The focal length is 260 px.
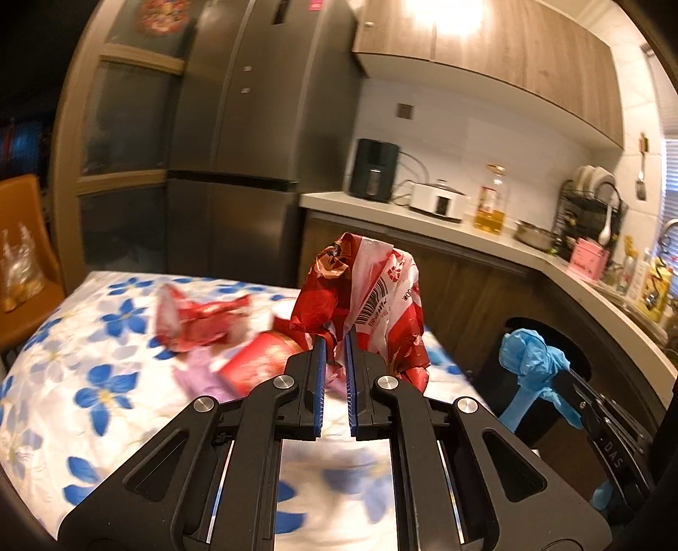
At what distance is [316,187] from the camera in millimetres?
1071

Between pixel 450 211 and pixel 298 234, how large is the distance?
663 millimetres

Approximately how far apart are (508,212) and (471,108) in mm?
630

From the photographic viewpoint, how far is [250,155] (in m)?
0.842

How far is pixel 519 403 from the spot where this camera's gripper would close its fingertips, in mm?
171

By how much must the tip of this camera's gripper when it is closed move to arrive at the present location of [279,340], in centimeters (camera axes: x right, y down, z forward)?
(-6.3, 4.3, 14.6)

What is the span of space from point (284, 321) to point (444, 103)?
147.5 cm

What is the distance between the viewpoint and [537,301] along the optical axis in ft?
2.475

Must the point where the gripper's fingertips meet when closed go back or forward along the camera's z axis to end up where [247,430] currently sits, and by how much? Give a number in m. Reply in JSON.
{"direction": "back", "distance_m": 0.075}

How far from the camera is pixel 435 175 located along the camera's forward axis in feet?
4.216

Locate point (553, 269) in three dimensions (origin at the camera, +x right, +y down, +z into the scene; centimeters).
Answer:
(74.9, -0.3, 65.8)

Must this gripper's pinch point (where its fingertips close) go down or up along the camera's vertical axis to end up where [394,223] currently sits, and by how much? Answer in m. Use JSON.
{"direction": "up", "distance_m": 0.201}

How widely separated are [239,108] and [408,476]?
1.069 m

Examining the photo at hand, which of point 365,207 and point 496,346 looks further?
point 365,207

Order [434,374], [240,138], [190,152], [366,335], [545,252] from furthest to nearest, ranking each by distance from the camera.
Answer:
[545,252] → [190,152] → [240,138] → [434,374] → [366,335]

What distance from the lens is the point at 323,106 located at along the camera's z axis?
0.878 metres

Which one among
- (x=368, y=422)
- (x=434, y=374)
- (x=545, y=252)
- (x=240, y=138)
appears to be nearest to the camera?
(x=368, y=422)

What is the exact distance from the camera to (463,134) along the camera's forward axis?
1169mm

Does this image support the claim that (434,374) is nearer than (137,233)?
Yes

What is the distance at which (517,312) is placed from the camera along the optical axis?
848mm

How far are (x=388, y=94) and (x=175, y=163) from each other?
3.920 ft

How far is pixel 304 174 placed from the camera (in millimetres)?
929

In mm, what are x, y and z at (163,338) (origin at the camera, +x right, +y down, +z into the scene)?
(-240, 94, 292)

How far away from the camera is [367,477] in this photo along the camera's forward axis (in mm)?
193

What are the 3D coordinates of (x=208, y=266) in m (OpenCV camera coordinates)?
(-0.571, -0.015, 1.062)

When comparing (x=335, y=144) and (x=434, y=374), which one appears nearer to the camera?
(x=434, y=374)

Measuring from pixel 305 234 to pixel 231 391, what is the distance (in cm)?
84.0
